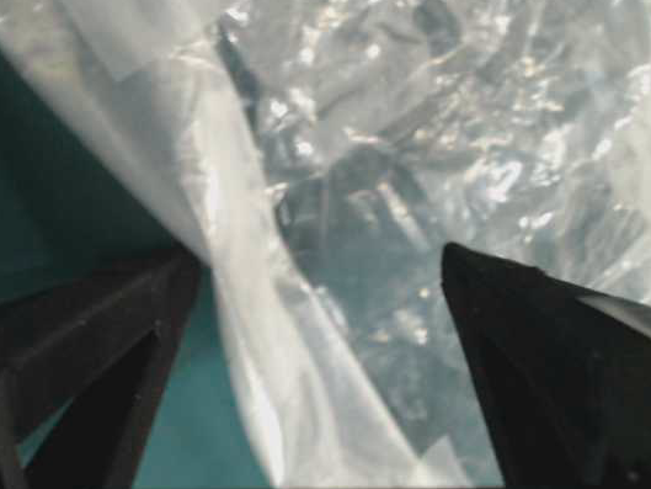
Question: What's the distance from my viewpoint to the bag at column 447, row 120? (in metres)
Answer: Roughly 0.20 m.

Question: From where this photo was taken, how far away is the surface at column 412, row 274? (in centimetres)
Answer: It's roughly 20 cm from the lens.

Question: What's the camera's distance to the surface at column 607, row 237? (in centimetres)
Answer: Looks like 24 cm.

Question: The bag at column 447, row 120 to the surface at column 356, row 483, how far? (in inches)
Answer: Roughly 4 in.

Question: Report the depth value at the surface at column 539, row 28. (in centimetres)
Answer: Roughly 21 cm from the viewpoint.

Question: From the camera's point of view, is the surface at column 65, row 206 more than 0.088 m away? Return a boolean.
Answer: true

